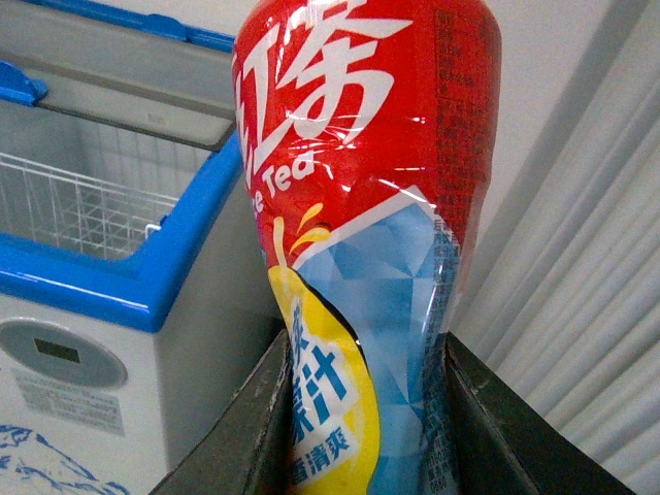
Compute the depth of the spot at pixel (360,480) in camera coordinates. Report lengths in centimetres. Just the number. 6.9
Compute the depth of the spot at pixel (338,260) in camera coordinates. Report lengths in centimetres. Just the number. 7.0
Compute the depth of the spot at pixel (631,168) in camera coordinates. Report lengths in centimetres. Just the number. 46.0
